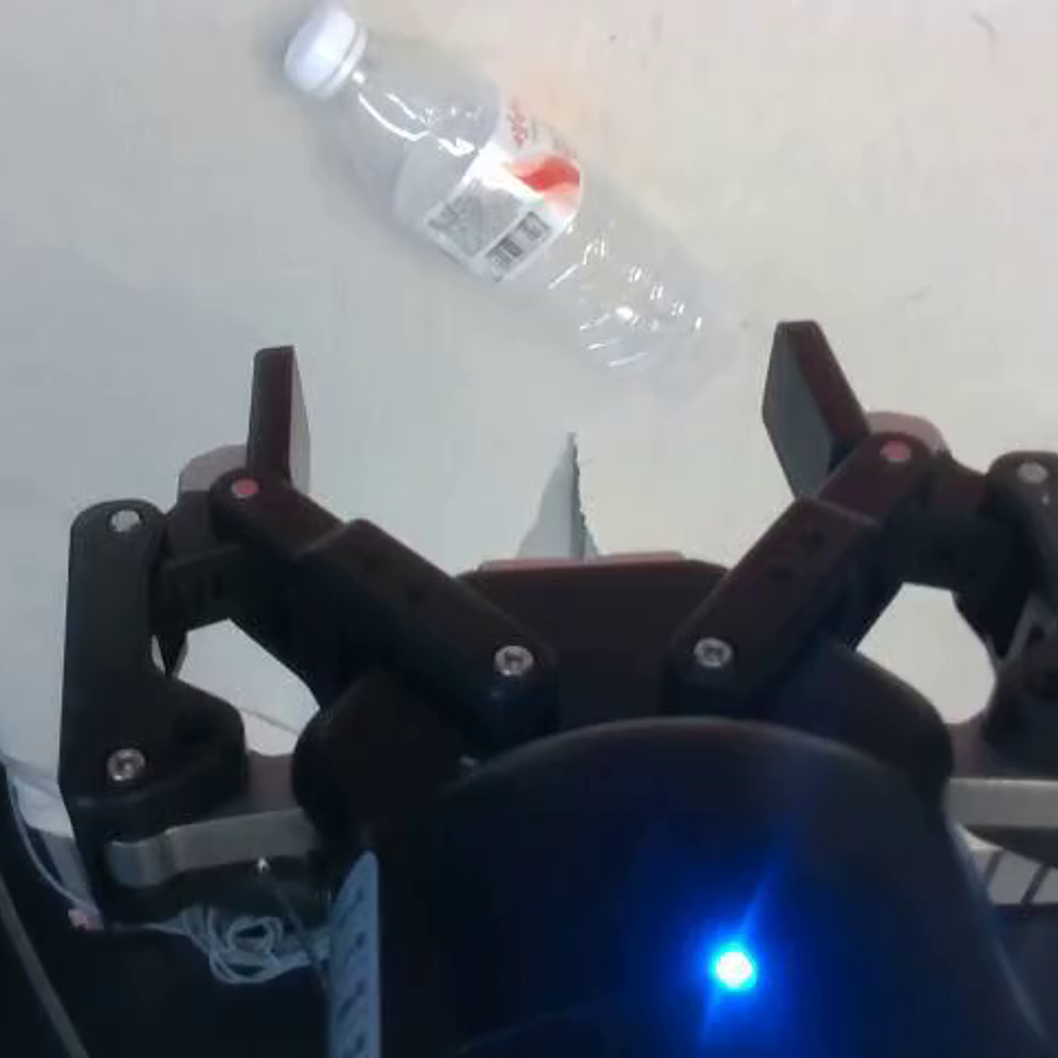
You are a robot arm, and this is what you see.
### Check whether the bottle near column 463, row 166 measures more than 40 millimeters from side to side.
Yes.

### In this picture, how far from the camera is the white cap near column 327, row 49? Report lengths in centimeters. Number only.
55.1

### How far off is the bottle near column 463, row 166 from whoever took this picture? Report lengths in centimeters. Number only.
51.7

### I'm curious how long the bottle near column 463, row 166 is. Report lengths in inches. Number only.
8.1

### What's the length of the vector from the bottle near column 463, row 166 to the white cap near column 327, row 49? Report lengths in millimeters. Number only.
85

